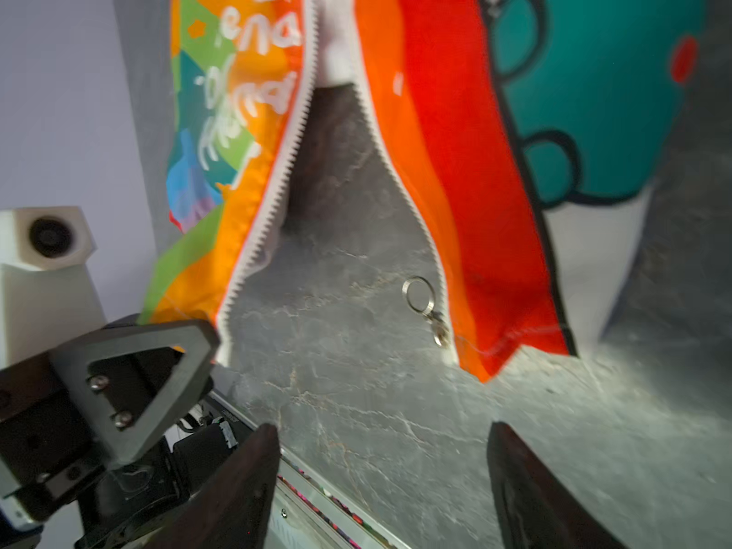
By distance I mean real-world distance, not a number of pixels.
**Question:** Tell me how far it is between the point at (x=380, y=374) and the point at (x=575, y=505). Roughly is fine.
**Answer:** 16 cm

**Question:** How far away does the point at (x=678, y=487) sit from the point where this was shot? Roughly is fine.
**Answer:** 11 cm

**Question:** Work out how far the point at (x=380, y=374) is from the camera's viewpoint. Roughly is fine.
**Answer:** 22 cm

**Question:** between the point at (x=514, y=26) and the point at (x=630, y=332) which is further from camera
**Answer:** the point at (x=630, y=332)

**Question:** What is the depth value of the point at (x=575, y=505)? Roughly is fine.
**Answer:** 6 cm

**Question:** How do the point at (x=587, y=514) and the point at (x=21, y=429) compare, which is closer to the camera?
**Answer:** the point at (x=587, y=514)

